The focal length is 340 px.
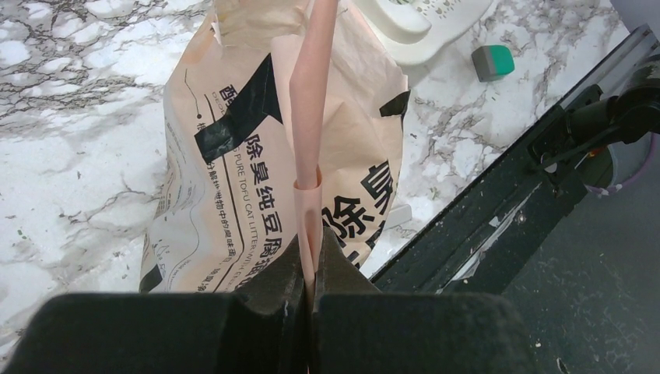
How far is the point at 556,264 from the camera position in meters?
0.456

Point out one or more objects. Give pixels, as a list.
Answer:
- paper bag [234, 156]

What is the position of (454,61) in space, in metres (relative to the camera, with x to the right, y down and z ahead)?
(0.164, -0.175, 0.452)

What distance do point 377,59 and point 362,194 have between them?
2.68 inches

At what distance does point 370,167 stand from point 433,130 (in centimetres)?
29.6

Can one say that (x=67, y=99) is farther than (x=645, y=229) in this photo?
No

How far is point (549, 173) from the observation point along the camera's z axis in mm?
476

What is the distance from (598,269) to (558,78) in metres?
0.295

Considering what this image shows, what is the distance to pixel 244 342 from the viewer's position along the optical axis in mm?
40

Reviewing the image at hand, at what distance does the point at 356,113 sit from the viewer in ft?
0.460

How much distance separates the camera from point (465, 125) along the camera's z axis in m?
0.442

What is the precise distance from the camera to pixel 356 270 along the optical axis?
0.308 feet

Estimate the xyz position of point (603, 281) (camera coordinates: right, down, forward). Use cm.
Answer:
(39.2, 13.2, 48.2)

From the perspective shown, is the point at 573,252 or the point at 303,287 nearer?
the point at 303,287

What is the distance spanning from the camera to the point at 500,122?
1.520 feet

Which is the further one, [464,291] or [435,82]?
[435,82]

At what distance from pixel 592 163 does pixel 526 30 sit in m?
0.228

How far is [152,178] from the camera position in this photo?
1.004 feet
